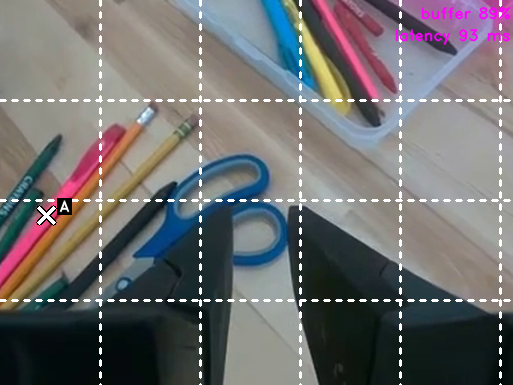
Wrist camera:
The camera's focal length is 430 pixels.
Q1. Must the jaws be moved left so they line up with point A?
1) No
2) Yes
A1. 2

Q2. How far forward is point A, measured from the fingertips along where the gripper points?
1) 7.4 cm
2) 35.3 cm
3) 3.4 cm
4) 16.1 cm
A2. 4

